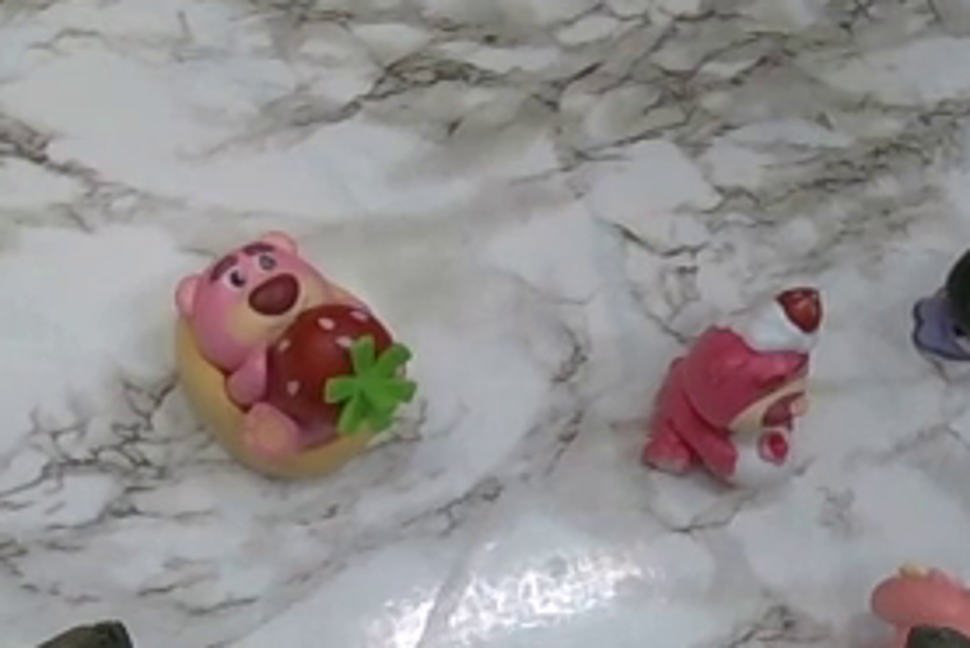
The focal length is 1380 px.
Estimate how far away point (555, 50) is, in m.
0.444
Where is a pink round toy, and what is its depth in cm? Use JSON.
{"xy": [922, 597], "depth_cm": 37.2}
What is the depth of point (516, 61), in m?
0.438
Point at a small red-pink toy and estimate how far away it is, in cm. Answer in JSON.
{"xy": [737, 394], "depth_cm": 37.1}
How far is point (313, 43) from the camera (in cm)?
41.7
